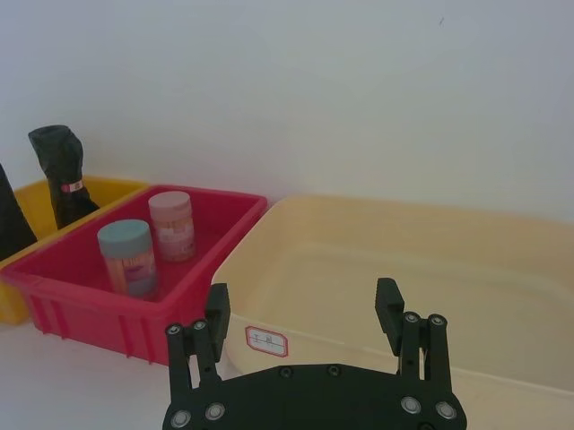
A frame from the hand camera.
Between the point at (334, 309) and the point at (100, 47), the one closer to the camera is the point at (334, 309).
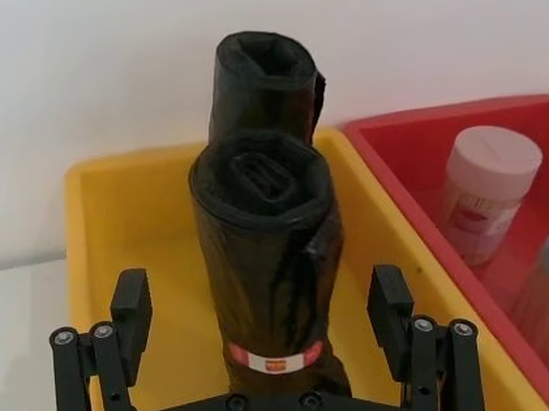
Between the point at (472, 296) and the point at (526, 390), the one closer to the camera is the point at (526, 390).
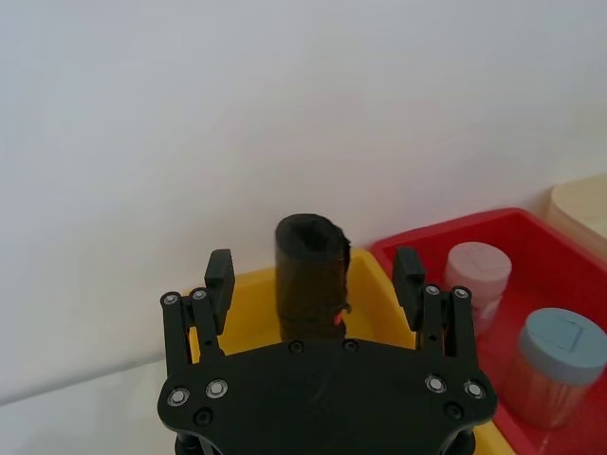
Between the point at (550, 156) and the point at (313, 391), the one closer to the camera is the point at (313, 391).
